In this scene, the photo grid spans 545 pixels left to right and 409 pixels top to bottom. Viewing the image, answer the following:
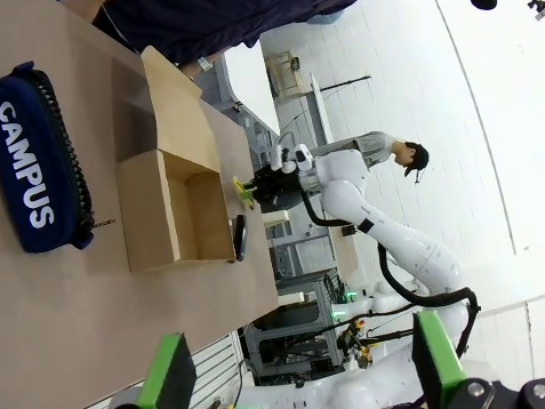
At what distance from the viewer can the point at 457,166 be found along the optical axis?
3942 mm

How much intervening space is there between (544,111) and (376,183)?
200.7 cm

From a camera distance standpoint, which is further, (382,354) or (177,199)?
(382,354)

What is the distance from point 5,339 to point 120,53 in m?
0.558

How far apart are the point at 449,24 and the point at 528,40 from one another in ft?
3.025

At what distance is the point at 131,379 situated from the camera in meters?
0.552

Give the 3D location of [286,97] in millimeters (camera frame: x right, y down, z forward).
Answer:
(126, -1025, 3892)

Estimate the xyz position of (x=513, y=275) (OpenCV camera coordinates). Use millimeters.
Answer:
(2418, 713, 3642)

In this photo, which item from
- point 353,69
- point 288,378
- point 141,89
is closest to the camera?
point 141,89

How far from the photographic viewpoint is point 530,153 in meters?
3.662

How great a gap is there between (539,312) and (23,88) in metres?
4.472

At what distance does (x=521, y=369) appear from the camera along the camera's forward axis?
11.412 feet

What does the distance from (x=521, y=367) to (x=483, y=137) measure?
2.430m

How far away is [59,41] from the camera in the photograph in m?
0.554

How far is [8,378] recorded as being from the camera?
35.3cm

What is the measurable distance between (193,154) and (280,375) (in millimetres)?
2355

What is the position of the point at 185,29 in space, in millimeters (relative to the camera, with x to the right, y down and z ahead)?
(-187, -371, 814)

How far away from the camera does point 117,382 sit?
520 millimetres

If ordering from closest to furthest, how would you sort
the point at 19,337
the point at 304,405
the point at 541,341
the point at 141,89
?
the point at 19,337, the point at 141,89, the point at 304,405, the point at 541,341

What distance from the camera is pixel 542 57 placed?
3.637m

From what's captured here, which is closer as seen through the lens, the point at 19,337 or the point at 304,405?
the point at 19,337

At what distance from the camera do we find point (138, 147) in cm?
72.8

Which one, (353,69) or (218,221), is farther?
(353,69)
